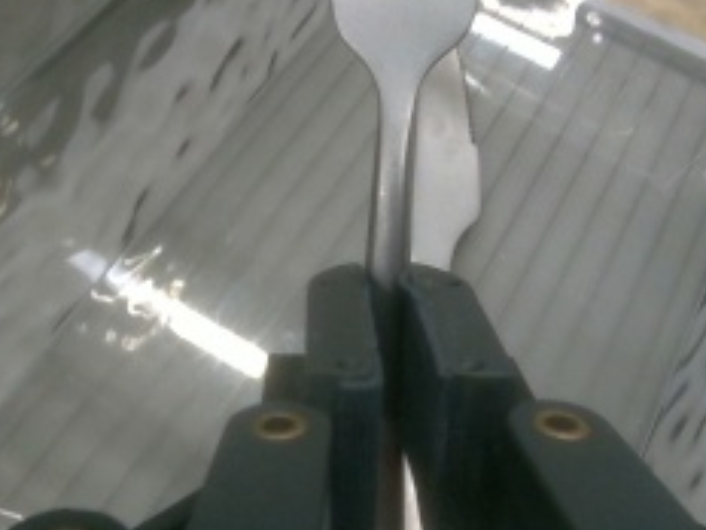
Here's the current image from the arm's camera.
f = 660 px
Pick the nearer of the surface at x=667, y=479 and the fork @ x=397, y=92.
The fork @ x=397, y=92.
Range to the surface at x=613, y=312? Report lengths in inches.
I'd say 7.8in.
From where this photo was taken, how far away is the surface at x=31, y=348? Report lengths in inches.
6.6in, roughly.
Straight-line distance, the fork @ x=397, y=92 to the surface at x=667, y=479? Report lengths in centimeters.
I get 11.9cm.
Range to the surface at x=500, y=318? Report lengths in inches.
About 7.6in from the camera.
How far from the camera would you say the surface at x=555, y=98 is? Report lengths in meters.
Maybe 0.230m.
